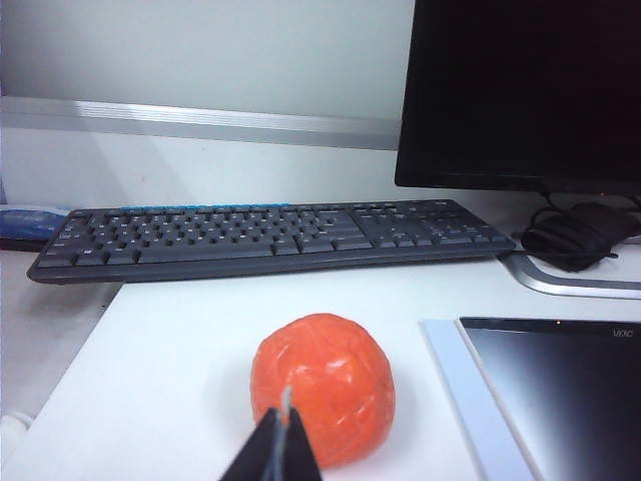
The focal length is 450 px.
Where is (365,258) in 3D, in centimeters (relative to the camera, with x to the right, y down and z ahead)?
(3.4, 1.6, 43.2)

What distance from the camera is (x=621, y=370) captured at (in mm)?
325

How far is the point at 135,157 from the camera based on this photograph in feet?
1.851

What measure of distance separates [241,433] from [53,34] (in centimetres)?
51.3

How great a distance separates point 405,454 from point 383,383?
0.160 feet

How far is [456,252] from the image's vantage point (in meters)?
0.452

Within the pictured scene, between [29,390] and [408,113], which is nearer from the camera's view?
[29,390]

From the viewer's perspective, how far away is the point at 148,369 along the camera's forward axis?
0.296m

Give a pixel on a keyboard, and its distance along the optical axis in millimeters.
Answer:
(270,234), 449 millimeters

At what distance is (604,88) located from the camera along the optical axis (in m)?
0.392

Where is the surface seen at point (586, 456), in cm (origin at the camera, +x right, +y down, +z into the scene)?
(14.3, 11.9, 25.2)

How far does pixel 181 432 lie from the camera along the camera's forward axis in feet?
0.827

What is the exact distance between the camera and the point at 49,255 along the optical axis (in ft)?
1.252

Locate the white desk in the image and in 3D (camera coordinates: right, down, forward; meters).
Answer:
(200, 321), at (-0.098, 0.061, 0.349)

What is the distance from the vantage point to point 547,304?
0.405 metres

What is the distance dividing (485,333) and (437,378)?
0.070m

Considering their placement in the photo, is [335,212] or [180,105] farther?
[180,105]

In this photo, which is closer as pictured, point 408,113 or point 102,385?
point 102,385

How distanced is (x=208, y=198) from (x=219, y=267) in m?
0.217

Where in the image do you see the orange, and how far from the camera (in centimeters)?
(325,385), 21.2 centimeters
